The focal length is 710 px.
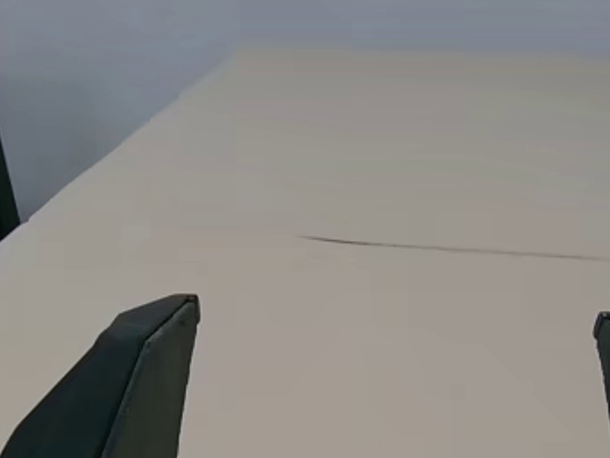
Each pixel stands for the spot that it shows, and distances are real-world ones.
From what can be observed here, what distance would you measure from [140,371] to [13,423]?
216 millimetres

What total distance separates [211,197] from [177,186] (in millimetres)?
38

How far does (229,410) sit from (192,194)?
0.25 m

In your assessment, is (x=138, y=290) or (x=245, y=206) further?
(x=245, y=206)

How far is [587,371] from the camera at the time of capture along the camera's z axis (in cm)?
28.9

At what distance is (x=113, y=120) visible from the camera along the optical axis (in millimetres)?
1235

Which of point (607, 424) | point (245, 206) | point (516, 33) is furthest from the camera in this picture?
point (516, 33)

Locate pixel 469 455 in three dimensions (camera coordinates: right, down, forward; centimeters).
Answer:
(6.0, 8.2, 24.8)

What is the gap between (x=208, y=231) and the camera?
0.45 meters

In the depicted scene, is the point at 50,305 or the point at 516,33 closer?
the point at 50,305

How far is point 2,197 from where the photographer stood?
1163 millimetres

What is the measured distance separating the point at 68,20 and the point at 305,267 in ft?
3.02

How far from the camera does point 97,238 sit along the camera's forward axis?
44.4 cm

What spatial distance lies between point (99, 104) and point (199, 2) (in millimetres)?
270

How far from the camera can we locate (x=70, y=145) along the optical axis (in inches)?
50.78

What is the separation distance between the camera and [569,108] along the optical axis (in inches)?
25.79

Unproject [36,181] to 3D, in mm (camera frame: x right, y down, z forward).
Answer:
(-496, -85, 1358)

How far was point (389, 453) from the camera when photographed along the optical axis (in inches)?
9.90

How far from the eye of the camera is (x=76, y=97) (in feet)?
4.05

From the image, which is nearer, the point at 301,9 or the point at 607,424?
the point at 607,424

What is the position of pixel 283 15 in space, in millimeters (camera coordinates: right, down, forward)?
(-29, -300, 1041)

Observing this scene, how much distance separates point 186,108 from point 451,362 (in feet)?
1.61

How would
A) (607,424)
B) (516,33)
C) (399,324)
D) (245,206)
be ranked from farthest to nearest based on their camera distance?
(516,33) → (245,206) → (399,324) → (607,424)
